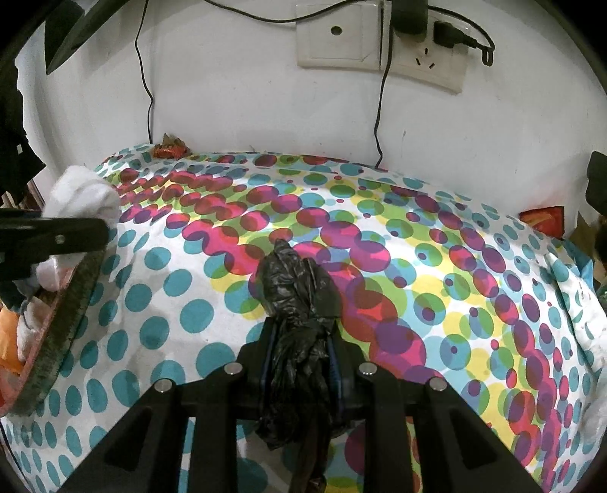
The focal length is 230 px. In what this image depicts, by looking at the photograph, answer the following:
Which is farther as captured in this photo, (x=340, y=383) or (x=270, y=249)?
(x=270, y=249)

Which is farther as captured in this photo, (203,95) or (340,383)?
(203,95)

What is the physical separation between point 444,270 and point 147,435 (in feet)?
0.63

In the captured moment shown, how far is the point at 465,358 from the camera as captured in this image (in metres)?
0.11

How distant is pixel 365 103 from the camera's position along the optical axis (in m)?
0.19

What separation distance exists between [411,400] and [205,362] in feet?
0.35

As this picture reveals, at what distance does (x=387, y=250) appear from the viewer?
6.54 inches

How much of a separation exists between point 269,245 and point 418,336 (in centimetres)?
12.1

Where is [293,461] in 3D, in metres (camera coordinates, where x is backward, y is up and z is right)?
(-0.081, -0.095, -0.003)

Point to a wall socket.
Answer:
(376,41)

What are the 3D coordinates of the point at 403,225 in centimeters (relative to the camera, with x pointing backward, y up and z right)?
(-18.3, 3.1, 8.9)

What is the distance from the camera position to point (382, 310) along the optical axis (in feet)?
0.44

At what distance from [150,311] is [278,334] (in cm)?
10.5

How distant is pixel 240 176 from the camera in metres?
0.24

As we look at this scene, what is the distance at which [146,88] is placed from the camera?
231 mm

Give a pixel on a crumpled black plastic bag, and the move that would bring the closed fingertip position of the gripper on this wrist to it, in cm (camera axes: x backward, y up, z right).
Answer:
(292, 288), offset (1.9, 2.4, -0.4)

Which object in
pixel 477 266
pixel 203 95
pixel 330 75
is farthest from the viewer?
pixel 203 95

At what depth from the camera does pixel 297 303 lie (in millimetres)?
105

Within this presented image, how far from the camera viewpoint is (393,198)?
0.683 ft
